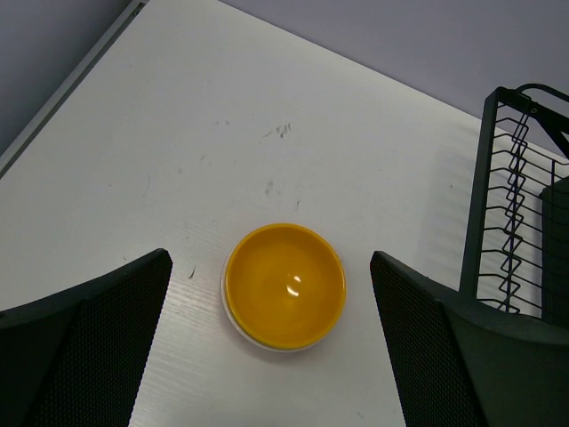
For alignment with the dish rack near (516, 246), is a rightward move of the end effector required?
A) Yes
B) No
A
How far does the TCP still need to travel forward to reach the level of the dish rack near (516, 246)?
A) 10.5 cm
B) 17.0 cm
B
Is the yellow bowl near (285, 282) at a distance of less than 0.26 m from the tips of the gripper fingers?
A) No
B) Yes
B
